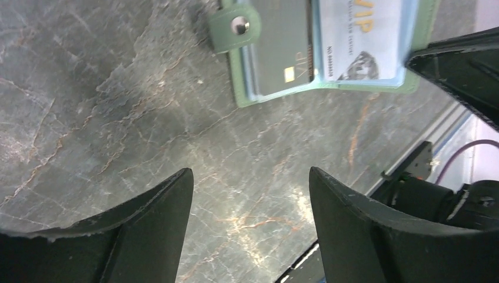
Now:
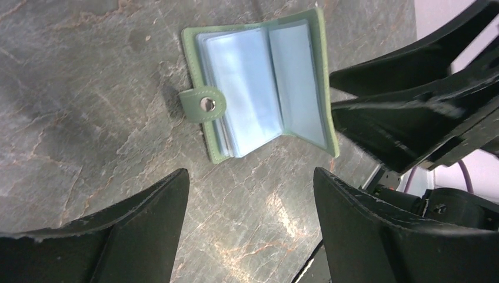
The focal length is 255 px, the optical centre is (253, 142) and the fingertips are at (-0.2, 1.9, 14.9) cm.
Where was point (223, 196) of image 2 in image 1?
[222, 158]
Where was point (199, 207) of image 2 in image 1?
[192, 166]
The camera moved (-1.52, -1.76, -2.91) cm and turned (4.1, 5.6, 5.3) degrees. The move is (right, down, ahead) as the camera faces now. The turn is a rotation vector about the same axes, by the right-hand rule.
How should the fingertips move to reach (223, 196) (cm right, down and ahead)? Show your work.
In image 1: (222, 158)
Lens distortion: small
Corrected for the turn = (222, 158) rotated by (-4.1, -5.6, -5.3) degrees = (199, 181)
Disparity in x = 199 − 223 = -24 px
Pixels from centre = 199 − 253 = -54 px
Depth = (focal length × move right − pixels from centre × move ahead) ÷ disparity = (255 × (-1.52) − (-54) × (-2.91)) ÷ (-24) = (-387.6 − 157.14) ÷ (-24) = -544.74 ÷ (-24) = 22.7 cm
Right of the camera = (x − centre x) × depth ÷ focal length = (223 − 253) × 22.7 ÷ 255 = -2.7 cm
Down from the camera = (y − centre y) × depth ÷ focal length = (196 − 142) × 22.7 ÷ 255 = 4.8 cm
From the fingertips = (right, down, depth) − fingertips = (-2.7, 4.8, 22.7) − (-0.2, 1.9, 14.9) = (-2.5, 2.9, 7.8) cm
Between the fingers? no
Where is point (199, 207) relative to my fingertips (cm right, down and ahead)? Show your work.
In image 1: (192, 166)
Lens distortion: small
Corrected for the turn = (192, 166) rotated by (-4.1, -5.6, -5.3) degrees = (168, 192)
Disparity in x = 168 − 199 = -31 px
Pixels from centre = 168 − 253 = -85 px
Depth = (focal length × move right − pixels from centre × move ahead) ÷ disparity = (255 × (-1.52) − (-85) × (-2.91)) ÷ (-31) = (-387.6 − 247.35) ÷ (-31) = -634.95 ÷ (-31) = 20.5 cm
Right of the camera = (x − centre x) × depth ÷ focal length = (199 − 253) × 20.5 ÷ 255 = -4.3 cm
Down from the camera = (y − centre y) × depth ÷ focal length = (207 − 142) × 20.5 ÷ 255 = 5.2 cm
From the fingertips = (right, down, depth) − fingertips = (-4.3, 5.2, 20.5) − (-0.2, 1.9, 14.9) = (-4.1, 3.3, 5.6) cm
Between the fingers? no
